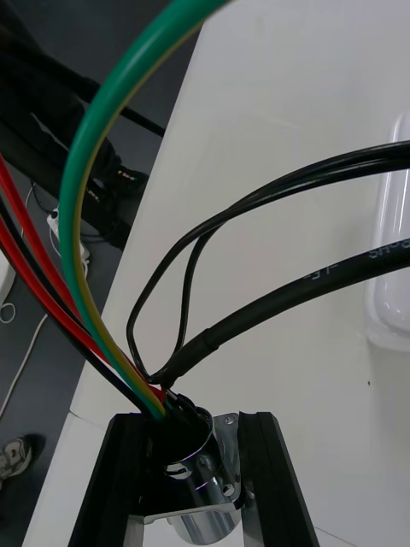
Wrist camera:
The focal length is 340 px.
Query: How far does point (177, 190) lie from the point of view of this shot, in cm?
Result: Its depth is about 36.7 centimeters.
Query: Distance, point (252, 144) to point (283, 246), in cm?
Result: Roughly 12.2 centimeters in a straight line.
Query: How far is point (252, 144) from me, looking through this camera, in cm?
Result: The camera is 34.9 centimeters from point (252, 144).
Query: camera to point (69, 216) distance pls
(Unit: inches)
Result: Its depth is about 2.6 inches.
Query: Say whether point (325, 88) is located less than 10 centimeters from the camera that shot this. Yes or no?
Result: no
